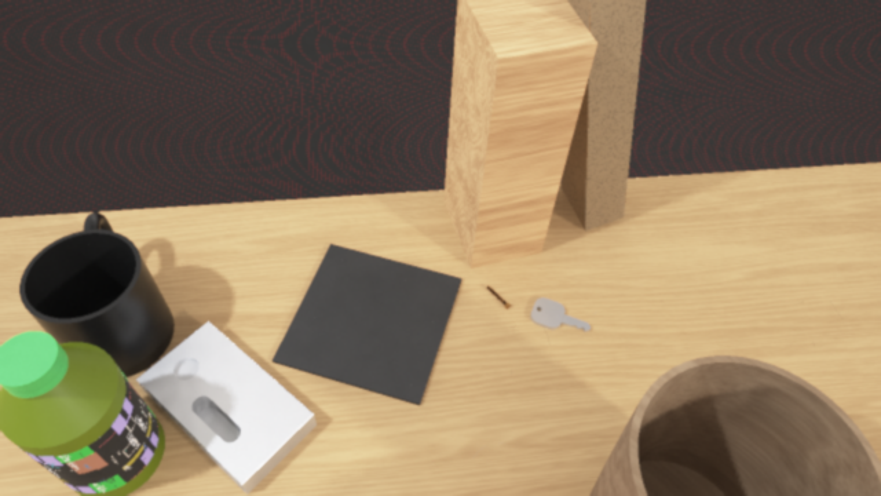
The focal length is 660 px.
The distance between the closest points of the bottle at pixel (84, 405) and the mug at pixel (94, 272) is 2.2 centimeters.
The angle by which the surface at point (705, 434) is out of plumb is 3°.
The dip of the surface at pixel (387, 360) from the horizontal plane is 0°.
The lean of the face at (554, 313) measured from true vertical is 90°.
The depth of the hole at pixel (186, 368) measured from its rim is 0.4 centimeters.
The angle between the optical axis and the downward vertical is 37°.
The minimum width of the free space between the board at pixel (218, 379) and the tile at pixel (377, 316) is 1.2 centimeters.
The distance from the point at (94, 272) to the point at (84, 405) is 15.0 centimeters.
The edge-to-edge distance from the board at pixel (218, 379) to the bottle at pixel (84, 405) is 0.6 centimeters.
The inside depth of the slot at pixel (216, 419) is 1.7 centimeters.
